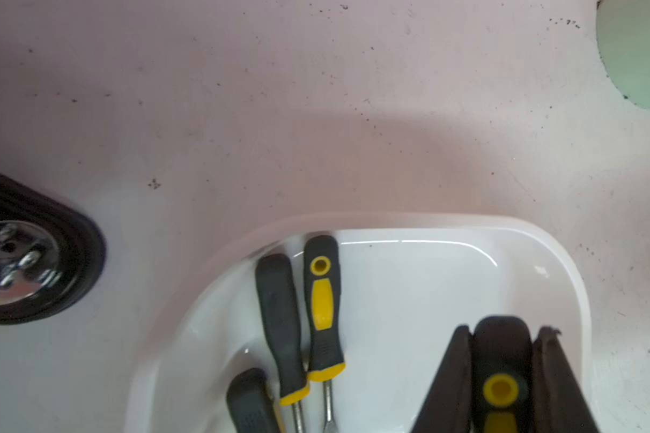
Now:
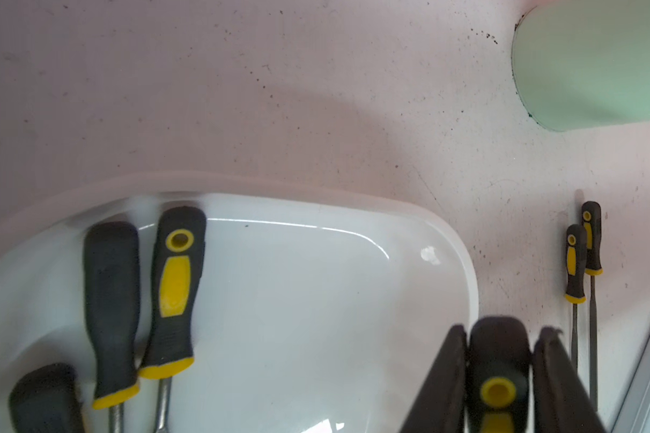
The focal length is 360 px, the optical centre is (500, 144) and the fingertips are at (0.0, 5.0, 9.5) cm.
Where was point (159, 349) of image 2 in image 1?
[318, 356]
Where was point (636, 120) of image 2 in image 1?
out of view
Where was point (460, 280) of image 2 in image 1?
[566, 282]
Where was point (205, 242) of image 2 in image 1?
[340, 264]
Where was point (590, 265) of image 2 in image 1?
out of view
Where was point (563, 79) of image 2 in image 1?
out of view
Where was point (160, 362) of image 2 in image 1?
[321, 367]
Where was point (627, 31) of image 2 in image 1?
out of view
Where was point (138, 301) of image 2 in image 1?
[298, 318]
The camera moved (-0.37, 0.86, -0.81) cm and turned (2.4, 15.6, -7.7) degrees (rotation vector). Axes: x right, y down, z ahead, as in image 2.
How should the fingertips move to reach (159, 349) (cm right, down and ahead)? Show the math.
Match in image 1: (318, 356)
Lens distortion: small, but non-square pixels can throw off triangulation
Estimated depth ≈ 14.1 cm
Right of the camera ≈ -13.4 cm
Down from the camera ≈ 7.5 cm
Offset = (right, down, depth) - fingertips = (-13.4, 7.5, 14.1) - (0.0, 5.0, 9.5) = (-13.4, 2.5, 4.6) cm
Would closing now pinch that exact spot? no
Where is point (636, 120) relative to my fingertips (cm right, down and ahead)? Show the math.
Match in image 1: out of view, so can't triangulate
Estimated depth ≈ 25.5 cm
Right of the camera = (x - centre x) * depth / focal length = (636 - 500) * 25.5 / 360 = 9.6 cm
Down from the camera = (y - centre y) * depth / focal length = (120 - 144) * 25.5 / 360 = -1.7 cm
Offset = (right, down, depth) - fingertips = (9.6, -1.7, 25.5) - (0.0, 5.0, 9.5) = (9.6, -6.7, 16.0) cm
Would closing now pinch that exact spot? no
